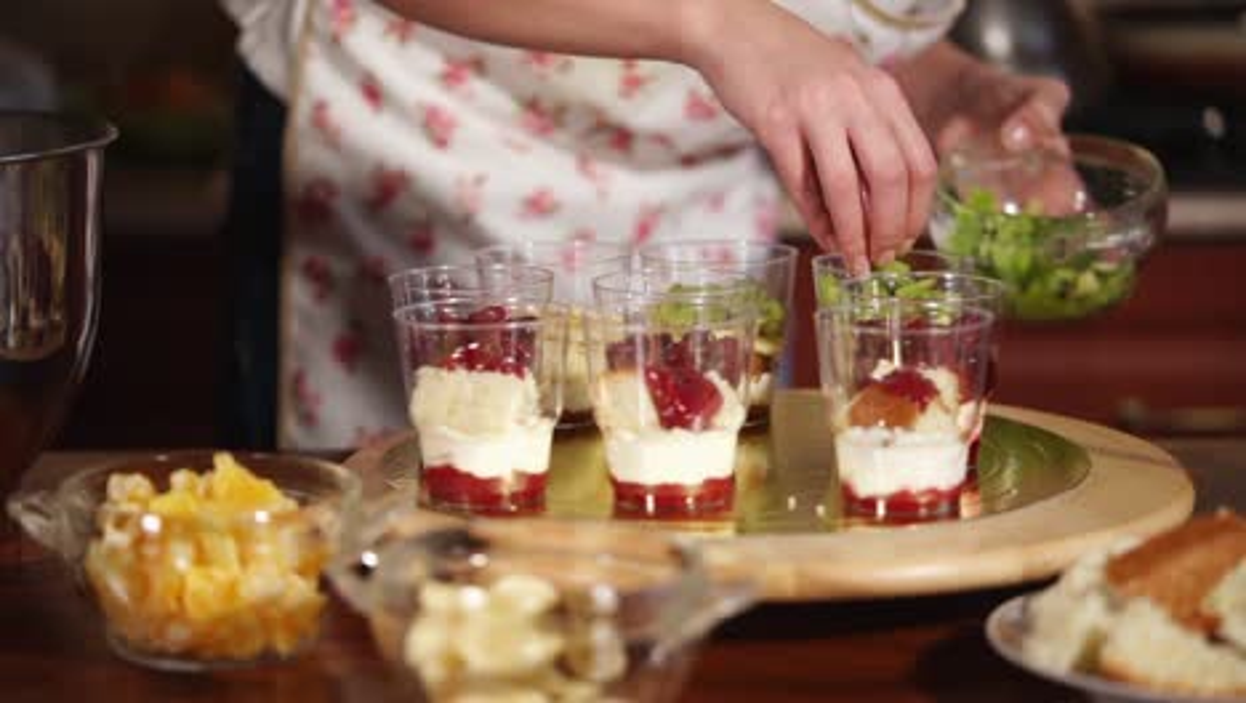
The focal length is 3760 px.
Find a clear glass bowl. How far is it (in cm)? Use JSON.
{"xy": [1055, 222], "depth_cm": 189.2}
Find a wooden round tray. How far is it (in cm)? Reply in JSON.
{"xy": [874, 560], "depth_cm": 149.7}
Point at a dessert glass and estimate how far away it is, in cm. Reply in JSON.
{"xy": [672, 387], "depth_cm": 159.1}
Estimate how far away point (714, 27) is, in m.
1.625
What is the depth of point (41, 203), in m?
1.567
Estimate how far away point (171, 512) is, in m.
1.429
